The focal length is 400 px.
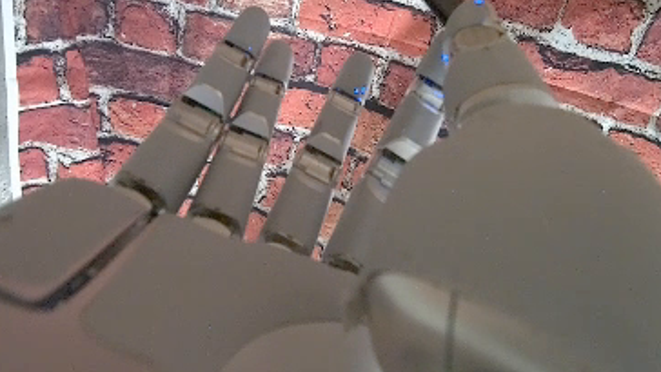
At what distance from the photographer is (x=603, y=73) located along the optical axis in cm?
50.9

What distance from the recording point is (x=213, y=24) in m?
0.519

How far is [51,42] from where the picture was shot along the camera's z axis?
41.6 centimetres

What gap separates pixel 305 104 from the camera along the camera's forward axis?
596 millimetres

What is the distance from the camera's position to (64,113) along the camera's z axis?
0.465m

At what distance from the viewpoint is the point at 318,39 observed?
550 millimetres

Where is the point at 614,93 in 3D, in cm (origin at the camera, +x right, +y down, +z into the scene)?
(35.0, -10.8, 51.6)

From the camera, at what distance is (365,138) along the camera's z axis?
588mm

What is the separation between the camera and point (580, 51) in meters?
0.504

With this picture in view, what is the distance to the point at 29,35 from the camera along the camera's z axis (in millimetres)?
393
